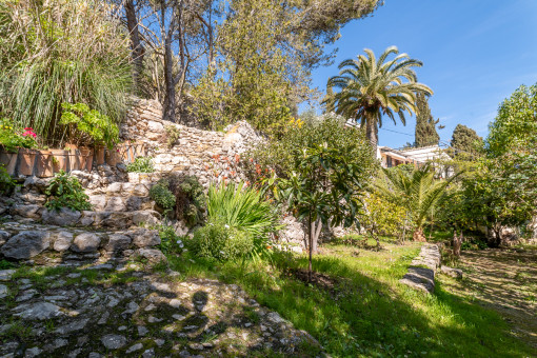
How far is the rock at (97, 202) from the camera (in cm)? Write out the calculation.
Edges: (89, 202), (106, 202)
True size ≈ 25.8 cm
Size in the image = 106 - 89 = 17 px
Focal length ≈ 260 px
Depth = focal length * true size / size in the image = 260 * 25.8 / 17 = 394.6 cm
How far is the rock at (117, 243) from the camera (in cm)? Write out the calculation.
Edges: (106, 243), (131, 242)
True size ≈ 30.8 cm
Size in the image = sqrt((131 - 106)^2 + (243 - 242)^2) = 25 px
Depth = focal length * true size / size in the image = 260 * 30.8 / 25 = 320.3 cm
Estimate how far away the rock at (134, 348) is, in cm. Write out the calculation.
Edges: (126, 351), (142, 344)
True size ≈ 12.5 cm
Size in the image = sqrt((142 - 126)^2 + (351 - 344)^2) = 17 px
Depth = focal length * true size / size in the image = 260 * 12.5 / 17 = 191.2 cm
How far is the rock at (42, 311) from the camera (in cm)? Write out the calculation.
Edges: (14, 315), (61, 308)
True size ≈ 34.4 cm
Size in the image = sqrt((61 - 14)^2 + (315 - 308)^2) = 48 px
Depth = focal length * true size / size in the image = 260 * 34.4 / 48 = 186.3 cm
